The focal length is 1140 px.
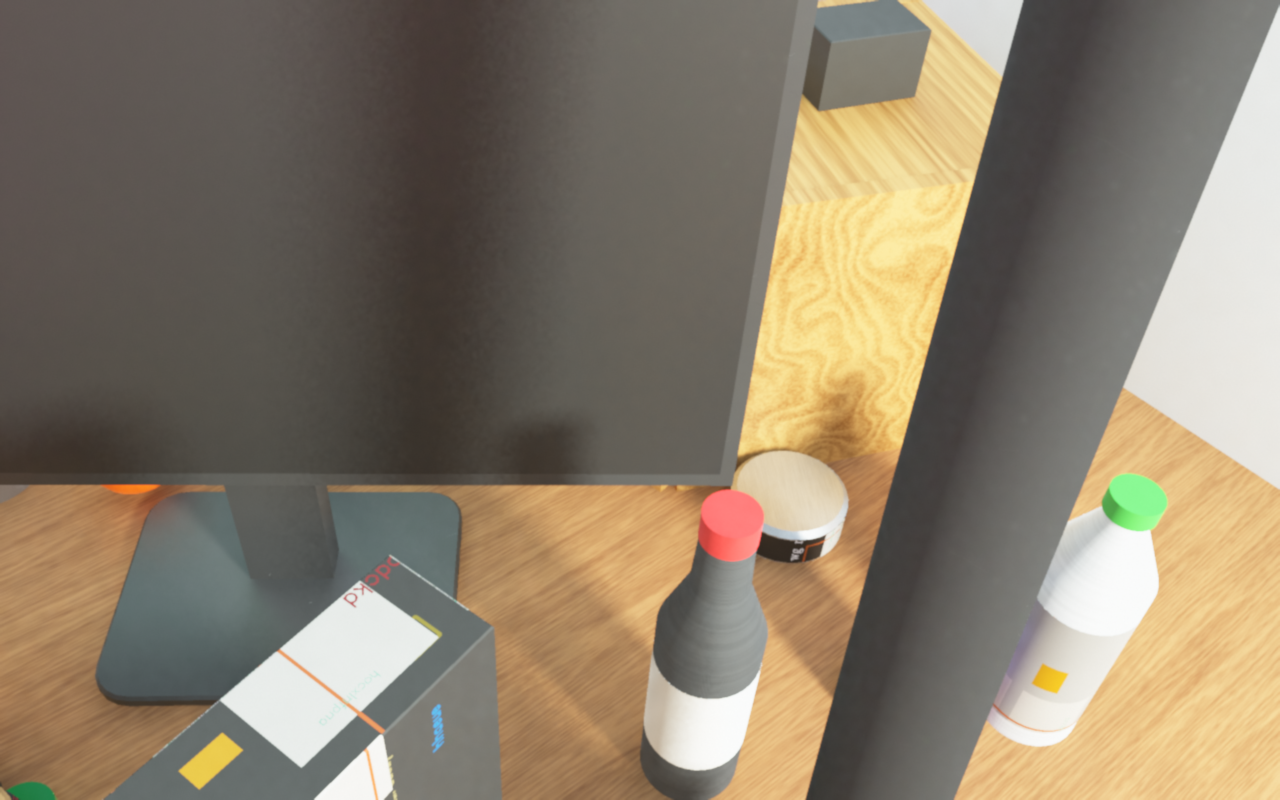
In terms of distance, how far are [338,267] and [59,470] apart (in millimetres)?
235

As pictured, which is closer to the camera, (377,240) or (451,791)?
(451,791)

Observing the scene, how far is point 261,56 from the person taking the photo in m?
0.50

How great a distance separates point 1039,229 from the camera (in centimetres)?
27.4

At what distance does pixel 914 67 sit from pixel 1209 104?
1.859 ft

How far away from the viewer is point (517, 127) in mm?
529

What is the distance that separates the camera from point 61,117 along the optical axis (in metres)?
0.51

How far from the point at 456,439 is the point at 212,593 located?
222mm

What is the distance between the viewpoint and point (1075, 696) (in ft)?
2.25

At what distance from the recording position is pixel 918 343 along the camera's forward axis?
82.6cm

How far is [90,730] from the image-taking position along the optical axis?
2.272 feet

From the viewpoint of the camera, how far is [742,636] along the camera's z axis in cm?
58.2

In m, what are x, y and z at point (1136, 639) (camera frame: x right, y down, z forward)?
(0.343, 0.165, 0.789)

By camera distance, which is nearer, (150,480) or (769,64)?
(769,64)

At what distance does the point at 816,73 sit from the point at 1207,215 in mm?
326

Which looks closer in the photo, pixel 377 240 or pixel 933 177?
pixel 377 240

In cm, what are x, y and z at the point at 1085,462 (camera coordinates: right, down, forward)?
(12.4, 1.7, 31.9)
